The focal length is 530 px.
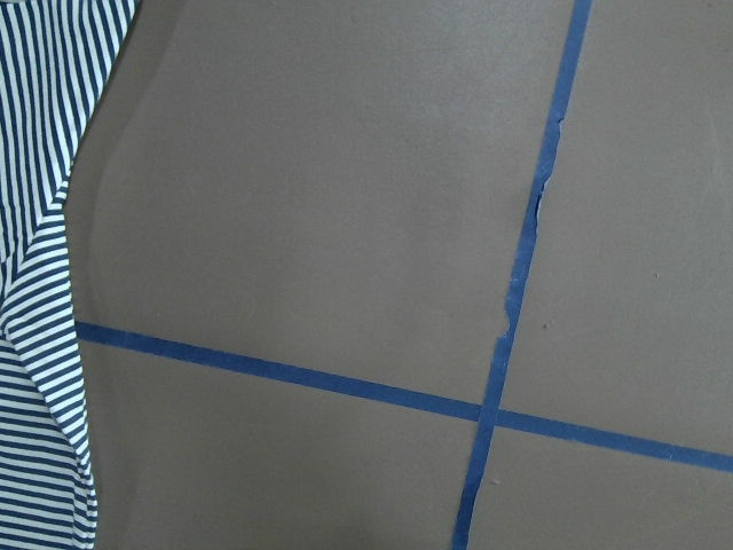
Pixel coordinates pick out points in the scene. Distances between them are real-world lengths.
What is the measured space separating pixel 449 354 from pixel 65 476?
0.217m

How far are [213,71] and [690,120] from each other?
27.8 centimetres

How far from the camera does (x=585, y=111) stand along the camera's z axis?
1.013ft

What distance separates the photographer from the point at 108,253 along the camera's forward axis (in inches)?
11.45

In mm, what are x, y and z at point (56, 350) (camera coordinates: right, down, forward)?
(-161, 40, 273)

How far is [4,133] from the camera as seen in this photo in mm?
282

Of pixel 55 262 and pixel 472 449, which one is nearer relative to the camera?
pixel 55 262

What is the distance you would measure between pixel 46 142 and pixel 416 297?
0.707ft

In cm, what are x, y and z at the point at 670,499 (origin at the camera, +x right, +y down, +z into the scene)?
(18.0, 13.4, 31.3)

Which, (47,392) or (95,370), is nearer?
(47,392)

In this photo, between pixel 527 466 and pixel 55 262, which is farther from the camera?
pixel 527 466

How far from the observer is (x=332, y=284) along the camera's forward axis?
0.299 meters

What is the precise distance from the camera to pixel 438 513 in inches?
11.95

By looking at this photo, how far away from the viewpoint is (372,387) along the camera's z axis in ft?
0.987

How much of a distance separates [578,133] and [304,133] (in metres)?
0.159

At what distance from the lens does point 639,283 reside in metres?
0.311

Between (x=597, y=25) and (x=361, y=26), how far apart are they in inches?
5.45

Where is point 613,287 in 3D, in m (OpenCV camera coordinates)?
(0.144, 0.008, 0.310)

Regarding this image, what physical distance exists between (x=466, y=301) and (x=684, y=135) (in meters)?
0.164

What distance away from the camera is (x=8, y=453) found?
277mm

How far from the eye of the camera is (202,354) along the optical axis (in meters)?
0.294
